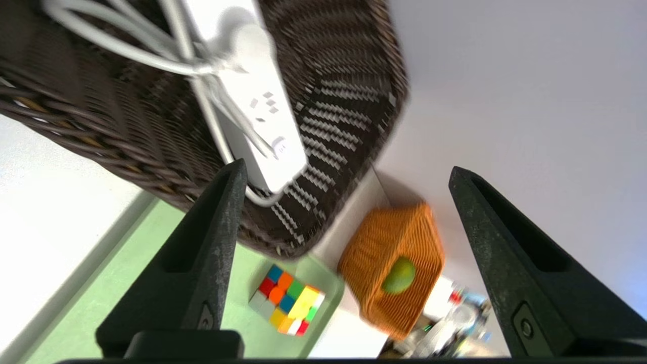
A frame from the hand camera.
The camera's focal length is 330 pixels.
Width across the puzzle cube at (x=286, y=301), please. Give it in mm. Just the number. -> 76
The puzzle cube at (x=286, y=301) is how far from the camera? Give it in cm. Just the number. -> 36.7
